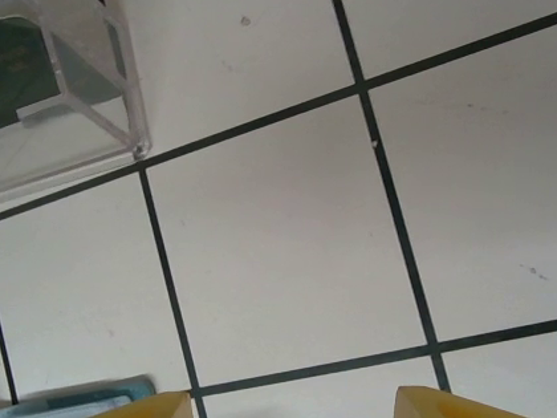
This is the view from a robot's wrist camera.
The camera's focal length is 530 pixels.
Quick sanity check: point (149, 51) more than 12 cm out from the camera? yes
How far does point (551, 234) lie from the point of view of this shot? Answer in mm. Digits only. 176
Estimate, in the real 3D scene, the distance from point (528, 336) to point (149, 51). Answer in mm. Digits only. 187
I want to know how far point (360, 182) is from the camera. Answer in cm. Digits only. 19.8
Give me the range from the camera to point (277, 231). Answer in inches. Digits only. 8.2
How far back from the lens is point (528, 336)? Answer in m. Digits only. 0.178
